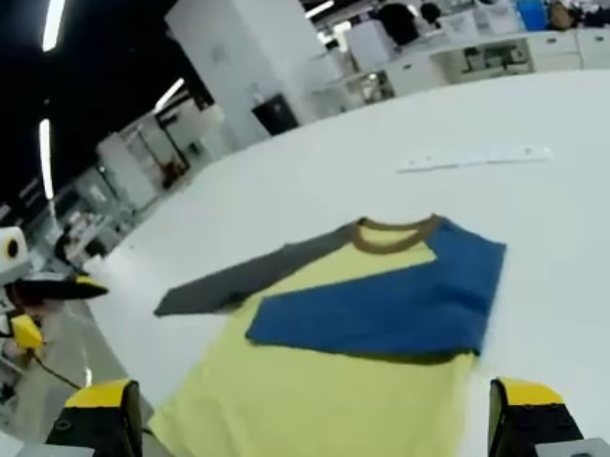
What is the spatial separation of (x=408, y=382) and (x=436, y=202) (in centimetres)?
28.7

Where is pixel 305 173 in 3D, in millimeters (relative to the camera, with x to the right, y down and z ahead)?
(0, -149, 821)

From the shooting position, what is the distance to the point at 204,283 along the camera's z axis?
0.60 m

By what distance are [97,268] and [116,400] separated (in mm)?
1684

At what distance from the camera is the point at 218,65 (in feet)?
9.64

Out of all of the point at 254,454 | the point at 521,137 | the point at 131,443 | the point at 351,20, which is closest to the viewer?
the point at 131,443

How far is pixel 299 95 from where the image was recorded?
2837 millimetres

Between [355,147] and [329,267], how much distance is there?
0.48 meters

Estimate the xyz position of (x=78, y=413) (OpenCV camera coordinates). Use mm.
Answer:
(-74, 57, 64)

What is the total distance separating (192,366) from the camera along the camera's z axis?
39.8 cm

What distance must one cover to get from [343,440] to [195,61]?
379.4cm

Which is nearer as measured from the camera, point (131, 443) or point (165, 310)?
point (131, 443)

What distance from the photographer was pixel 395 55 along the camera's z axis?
2287mm

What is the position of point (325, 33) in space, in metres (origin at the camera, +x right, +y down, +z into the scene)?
(0.361, -3.787, 5.063)

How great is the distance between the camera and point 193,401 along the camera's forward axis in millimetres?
335

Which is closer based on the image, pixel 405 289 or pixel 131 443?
pixel 131 443

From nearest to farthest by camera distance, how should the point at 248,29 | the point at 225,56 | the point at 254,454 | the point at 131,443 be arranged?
1. the point at 131,443
2. the point at 254,454
3. the point at 248,29
4. the point at 225,56

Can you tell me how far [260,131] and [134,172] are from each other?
3.55m

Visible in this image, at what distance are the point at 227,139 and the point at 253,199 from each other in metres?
3.04

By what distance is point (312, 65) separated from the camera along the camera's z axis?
257.4 centimetres

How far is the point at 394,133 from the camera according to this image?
2.471 ft

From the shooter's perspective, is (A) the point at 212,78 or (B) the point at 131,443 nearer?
(B) the point at 131,443

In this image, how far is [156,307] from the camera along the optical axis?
61.9 cm
